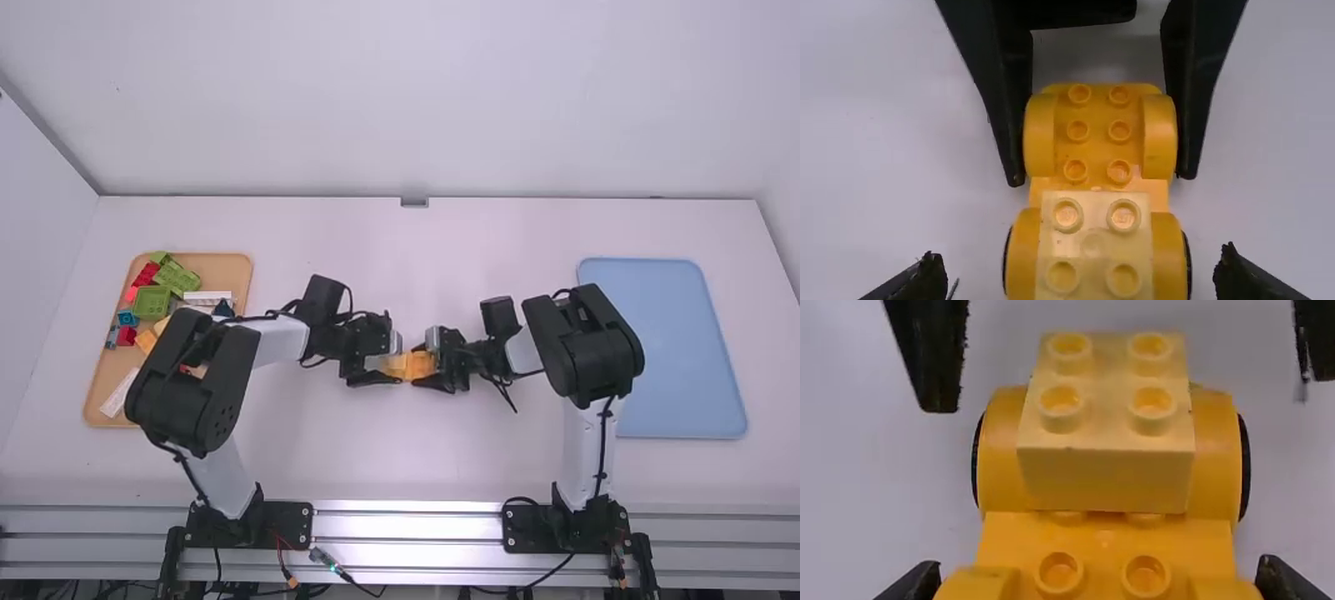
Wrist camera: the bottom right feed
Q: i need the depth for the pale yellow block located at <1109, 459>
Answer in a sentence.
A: The pale yellow block located at <1109, 459> is at a depth of 8.6 centimetres.
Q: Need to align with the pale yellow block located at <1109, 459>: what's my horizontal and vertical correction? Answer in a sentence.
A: Aligning the claw with the pale yellow block located at <1109, 459> in the end effector's frame takes 0.2 centimetres to the right and 2.7 centimetres up.
